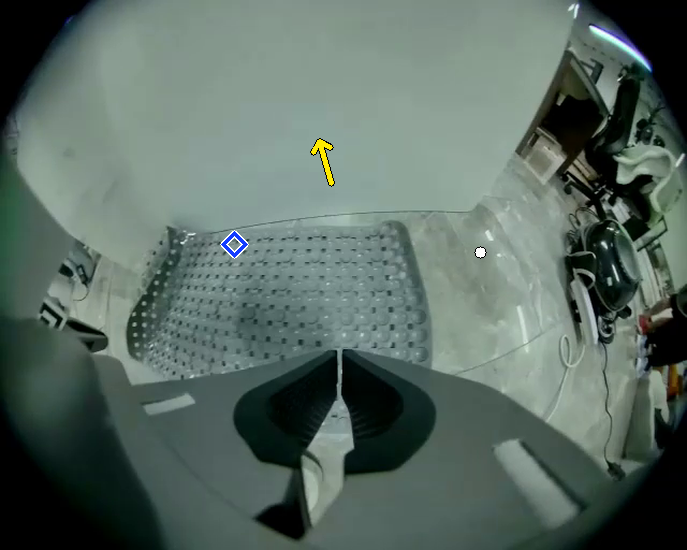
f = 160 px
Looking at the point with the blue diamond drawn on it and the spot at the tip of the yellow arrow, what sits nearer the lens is the spot at the tip of the yellow arrow.
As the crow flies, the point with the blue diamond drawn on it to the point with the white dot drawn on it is 55.1 cm.
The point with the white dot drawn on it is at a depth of 30.0 cm.
